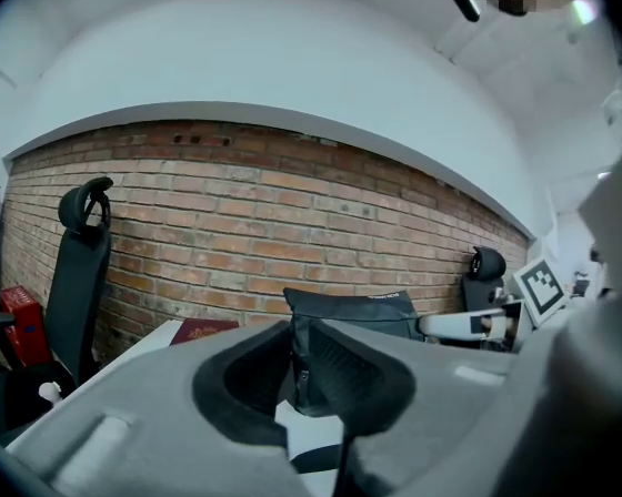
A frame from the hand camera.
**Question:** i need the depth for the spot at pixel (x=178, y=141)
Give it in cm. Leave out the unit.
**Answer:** 42.9

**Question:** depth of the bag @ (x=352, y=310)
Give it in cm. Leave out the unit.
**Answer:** 31.4

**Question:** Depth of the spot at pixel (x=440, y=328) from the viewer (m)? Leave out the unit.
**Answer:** 0.175

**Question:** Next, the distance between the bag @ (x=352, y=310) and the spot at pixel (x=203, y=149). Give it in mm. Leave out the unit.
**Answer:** 653

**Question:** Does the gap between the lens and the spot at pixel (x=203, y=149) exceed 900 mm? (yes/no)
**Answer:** no

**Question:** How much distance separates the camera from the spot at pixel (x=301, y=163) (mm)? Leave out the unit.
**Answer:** 535

